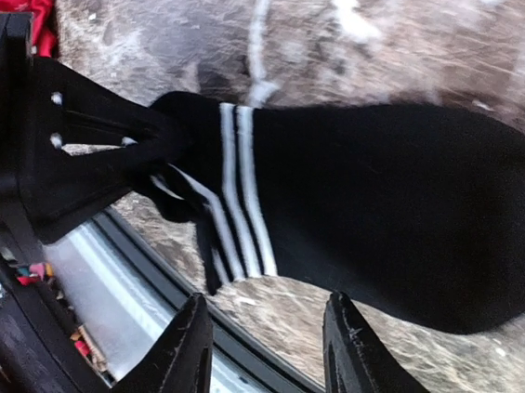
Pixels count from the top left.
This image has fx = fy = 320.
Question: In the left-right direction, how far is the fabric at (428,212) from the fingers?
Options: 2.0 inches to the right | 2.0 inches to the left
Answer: 2.0 inches to the right

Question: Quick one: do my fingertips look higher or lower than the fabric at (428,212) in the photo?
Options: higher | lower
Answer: lower

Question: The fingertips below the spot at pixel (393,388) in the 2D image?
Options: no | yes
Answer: no

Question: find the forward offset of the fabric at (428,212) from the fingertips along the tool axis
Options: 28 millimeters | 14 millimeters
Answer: 14 millimeters

